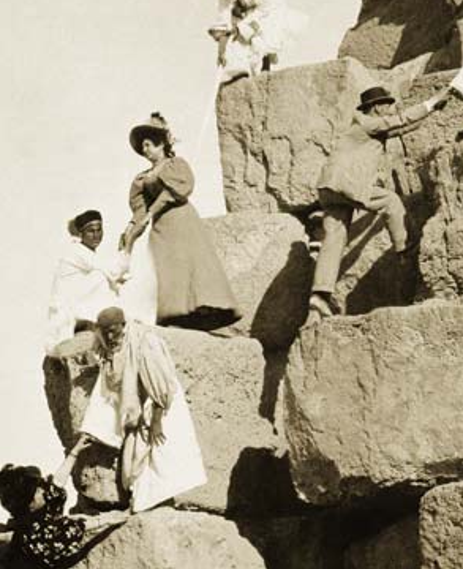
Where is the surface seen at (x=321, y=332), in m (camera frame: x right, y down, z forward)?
(0.57, 0.31, 15.35)

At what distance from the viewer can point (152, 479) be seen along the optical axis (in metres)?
14.8

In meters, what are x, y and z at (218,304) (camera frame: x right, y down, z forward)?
(-0.08, 0.13, 16.19)

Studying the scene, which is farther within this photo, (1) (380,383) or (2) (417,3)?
(2) (417,3)

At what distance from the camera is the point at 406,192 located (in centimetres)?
1690

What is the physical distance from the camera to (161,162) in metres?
16.7

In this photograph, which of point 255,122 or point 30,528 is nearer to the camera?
point 30,528

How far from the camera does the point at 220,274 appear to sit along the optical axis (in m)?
16.4

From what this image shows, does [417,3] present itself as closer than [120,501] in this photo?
No

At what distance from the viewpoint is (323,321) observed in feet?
50.4

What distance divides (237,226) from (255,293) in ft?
1.87

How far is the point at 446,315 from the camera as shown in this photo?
15001 mm

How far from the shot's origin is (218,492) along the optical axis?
51.5ft

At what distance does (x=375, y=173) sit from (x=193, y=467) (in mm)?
2642

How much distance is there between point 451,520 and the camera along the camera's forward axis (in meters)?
14.4

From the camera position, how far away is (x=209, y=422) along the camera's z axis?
15696 millimetres

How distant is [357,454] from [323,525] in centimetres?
108

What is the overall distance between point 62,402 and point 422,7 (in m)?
5.06

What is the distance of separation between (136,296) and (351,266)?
152 cm

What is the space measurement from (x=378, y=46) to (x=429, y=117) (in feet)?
7.91

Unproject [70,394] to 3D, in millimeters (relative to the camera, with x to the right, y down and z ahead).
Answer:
(-1065, 726, 15958)
